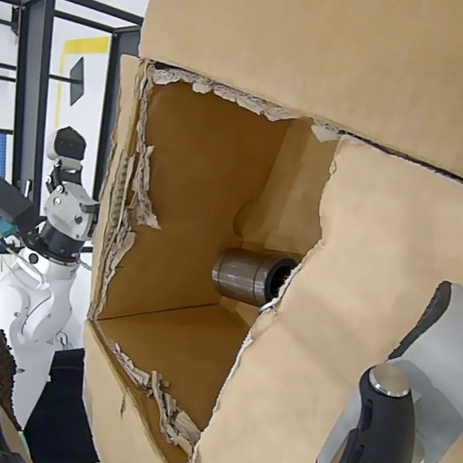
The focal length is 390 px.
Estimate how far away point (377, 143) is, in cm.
13.4
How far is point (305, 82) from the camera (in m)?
0.154
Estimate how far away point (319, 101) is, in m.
0.150
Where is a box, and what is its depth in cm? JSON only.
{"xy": [409, 77], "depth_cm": 12.2}
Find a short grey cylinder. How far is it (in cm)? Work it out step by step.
Position in the image: (246, 276)
Edge pixels: (245, 303), (258, 253)
Apparent size = √((258 - 245)² + (303 - 253)²) = 52 px
Actual size ≈ 4.9 cm
Depth = focal length · actual size / apparent size = 390 · 4.9 / 52 = 36.8 cm
